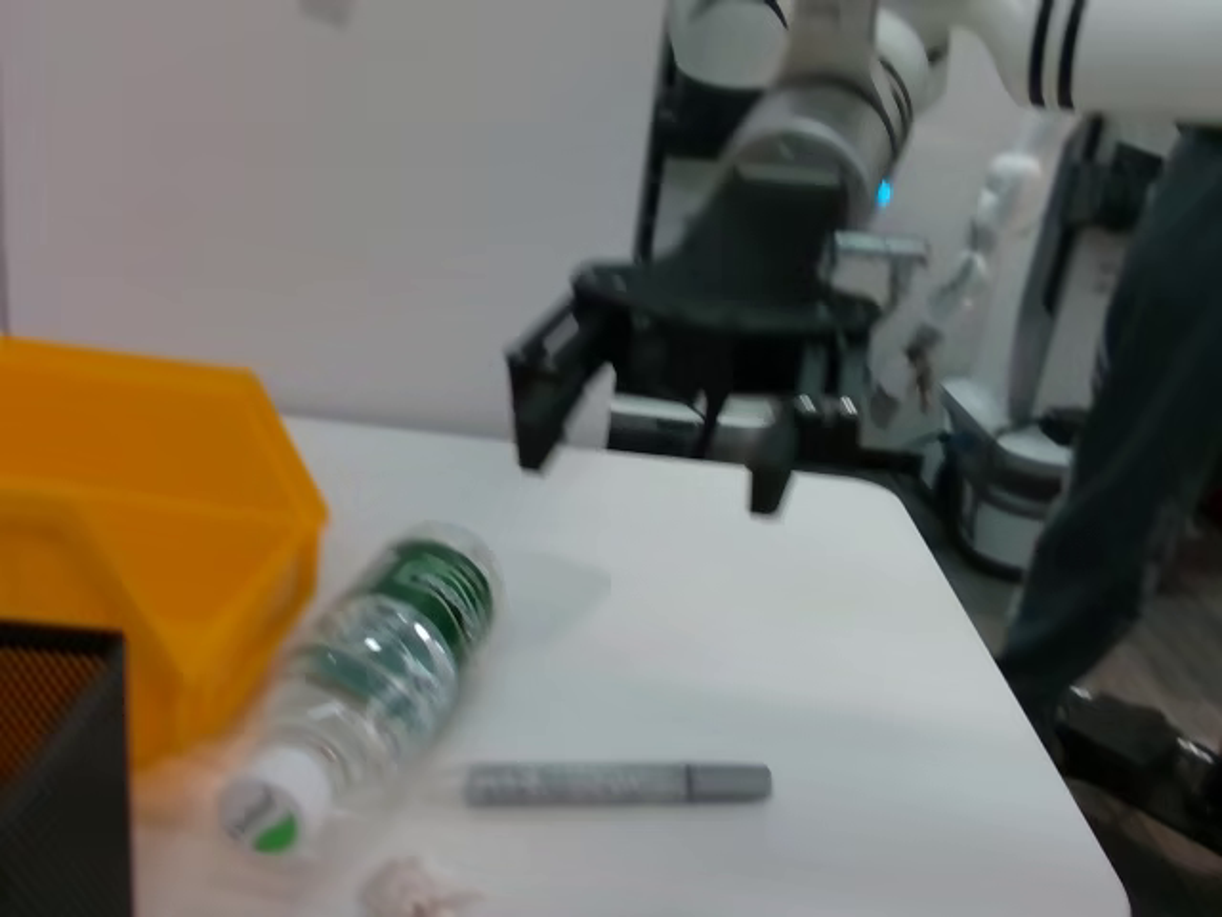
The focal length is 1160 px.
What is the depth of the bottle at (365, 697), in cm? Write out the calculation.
Real size ≈ 5.6 cm
Opposite edges: (303, 645), (423, 746)
Size in the image = √((423 - 303)² + (746 - 645)²) = 157 px
Distance from the camera = focal length × real size / size in the image = 1160 × 5.6 / 157 = 41.4 cm
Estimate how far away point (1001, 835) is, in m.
0.44
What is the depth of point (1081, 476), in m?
1.44
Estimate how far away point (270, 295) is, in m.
0.75
